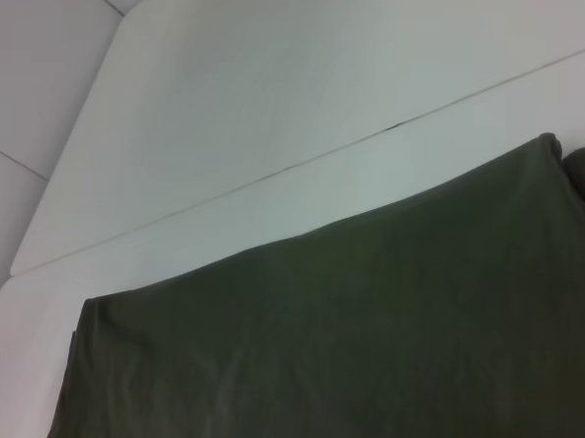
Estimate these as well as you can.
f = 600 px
Operator: Which is nearer to us in this shot, point (92, 289) or point (323, 323)?
Robot: Point (323, 323).
Operator: Which of these two is further from the camera: point (367, 103), point (193, 207)?
Robot: Point (193, 207).
Operator: camera to point (142, 195) distance pls
Give it in cm.
Robot: ~73cm.
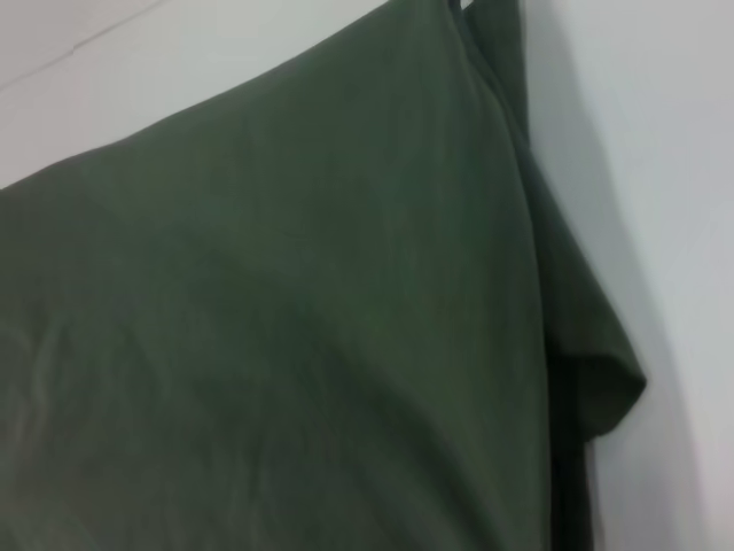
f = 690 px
Operator: Which is nearer to us in this shot, point (290, 206) or point (78, 61)?
Robot: Point (290, 206).
Operator: Which of these two is further from the camera: point (638, 452), point (51, 408)?
Robot: Point (51, 408).
Operator: camera to point (73, 103) distance pls
Give it in cm.
Robot: ~43cm.
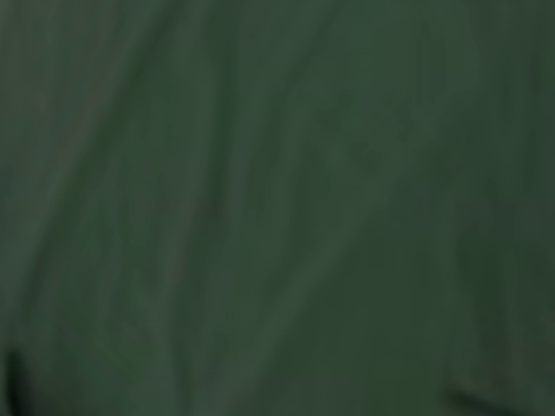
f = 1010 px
Operator: Which is nearer to us in this shot, point (453, 185) or point (267, 34)?
Robot: Point (453, 185).
Operator: Which of these two is further from the camera: point (47, 0), point (12, 324)?
Robot: Point (47, 0).
Operator: camera to point (279, 173) distance pls
Give it in cm.
Robot: ~43cm.
